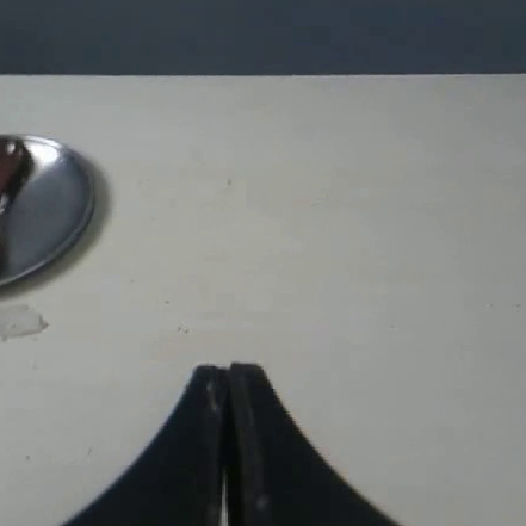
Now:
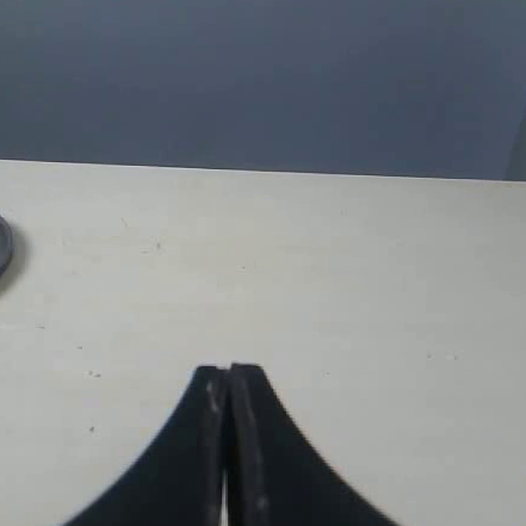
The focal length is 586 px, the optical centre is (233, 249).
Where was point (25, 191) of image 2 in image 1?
[97, 118]
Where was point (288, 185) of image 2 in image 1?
[359, 96]
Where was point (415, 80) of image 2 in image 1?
out of view
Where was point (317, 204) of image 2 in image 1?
[390, 121]
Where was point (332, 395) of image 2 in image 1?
[398, 353]
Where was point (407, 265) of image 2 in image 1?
[481, 198]
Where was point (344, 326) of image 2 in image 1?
[412, 275]
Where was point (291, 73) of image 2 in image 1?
out of view
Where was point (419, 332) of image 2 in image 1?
[486, 281]
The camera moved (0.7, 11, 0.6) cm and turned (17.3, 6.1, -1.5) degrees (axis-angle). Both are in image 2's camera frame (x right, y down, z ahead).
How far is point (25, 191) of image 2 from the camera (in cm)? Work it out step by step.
Same point in image 1: (97, 118)
Lens distortion: small
Without the rotation = (97, 118) rotated by (-17.3, -6.1, 1.5) degrees = (34, 292)
Disparity in y = 292 − 191 = 101 px
Pixels from centre = 292 − 249 = 43 px
Depth = (focal length × move down − pixels from centre × move ahead) ÷ disparity = (586 × 11 − 43 × 0.6) ÷ 101 = (6446 − 25.8) ÷ 101 = 6420.2 ÷ 101 = 63.6 cm
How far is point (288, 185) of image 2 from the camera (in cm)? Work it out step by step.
Same point in image 1: (359, 96)
Lens distortion: small
Without the rotation = (359, 96) rotated by (-17.3, -6.1, 1.5) degrees = (293, 280)
Disparity in y = 280 − 185 = 95 px
Pixels from centre = 280 − 249 = 31 px
Depth = (focal length × move down − pixels from centre × move ahead) ÷ disparity = (586 × 11 − 31 × 0.6) ÷ 95 = (6446 − 18.6) ÷ 95 = 6427.4 ÷ 95 = 67.7 cm
